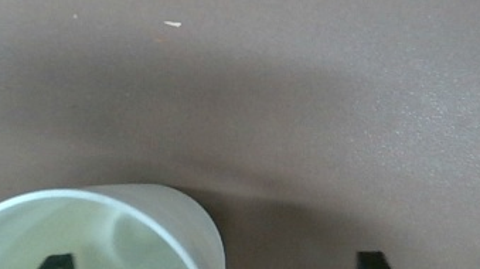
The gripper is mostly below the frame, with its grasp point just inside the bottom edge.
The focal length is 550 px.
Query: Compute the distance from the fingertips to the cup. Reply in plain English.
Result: The separation between the fingertips and the cup measures 5.2 cm.
